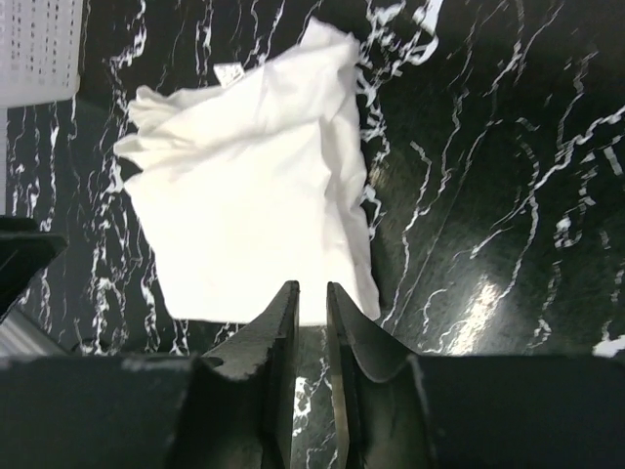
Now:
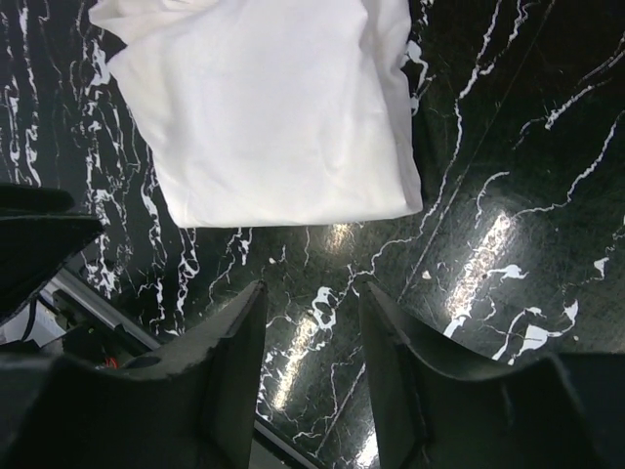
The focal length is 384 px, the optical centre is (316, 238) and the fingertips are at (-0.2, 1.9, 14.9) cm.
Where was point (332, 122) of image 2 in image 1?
[304, 247]
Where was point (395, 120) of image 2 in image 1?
[355, 246]
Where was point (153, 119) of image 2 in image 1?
[159, 228]
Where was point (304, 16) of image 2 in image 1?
[283, 167]
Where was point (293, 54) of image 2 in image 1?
[275, 193]
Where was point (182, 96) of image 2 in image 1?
[184, 214]
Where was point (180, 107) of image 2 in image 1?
[182, 223]
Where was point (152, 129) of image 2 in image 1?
[157, 235]
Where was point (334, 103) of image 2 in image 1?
[306, 232]
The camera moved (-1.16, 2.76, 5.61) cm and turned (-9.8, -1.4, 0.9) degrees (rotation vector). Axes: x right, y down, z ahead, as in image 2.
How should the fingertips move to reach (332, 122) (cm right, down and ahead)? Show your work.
Same point in image 1: (304, 247)
Lens distortion: small
With the camera's turn undone = (304, 247) rotated by (9.8, 1.4, -0.9) degrees = (313, 181)
Parallax in y = 181 − 122 = 59 px
Pixels from centre = 181 − 238 = -57 px
Depth = (focal length × move down − pixels from centre × move ahead) / parallax = (384 × 2.76 − (-57) × 5.61) / 59 = (1059.84 − (-319.77)) / 59 = 1379.61 / 59 = 23.4 cm
Right of the camera = (x − centre x) × depth / focal length = (332 − 316) × 23.4 / 384 = 1.0 cm
Down from the camera = (y − centre y) × depth / focal length = (122 − 238) × 23.4 / 384 = -7.1 cm
Offset = (right, down, depth) − fingertips = (1.0, -7.1, 23.4) − (-0.2, 1.9, 14.9) = (1.2, -9.0, 8.5) cm
Between the fingers? no
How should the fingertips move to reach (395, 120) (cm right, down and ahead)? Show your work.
Same point in image 1: (355, 246)
Lens distortion: small
With the camera's turn undone = (355, 246) rotated by (9.8, 1.4, -0.9) degrees = (365, 179)
Parallax in y = 179 − 120 = 59 px
Pixels from centre = 179 − 238 = -59 px
Depth = (focal length × move down − pixels from centre × move ahead) / parallax = (384 × 2.76 − (-59) × 5.61) / 59 = (1059.84 − (-330.99)) / 59 = 1390.83 / 59 = 23.6 cm
Right of the camera = (x − centre x) × depth / focal length = (395 − 316) × 23.6 / 384 = 4.9 cm
Down from the camera = (y − centre y) × depth / focal length = (120 − 238) × 23.6 / 384 = -7.3 cm
Offset = (right, down, depth) − fingertips = (4.9, -7.3, 23.6) − (-0.2, 1.9, 14.9) = (5.1, -9.2, 8.7) cm
Between the fingers? no
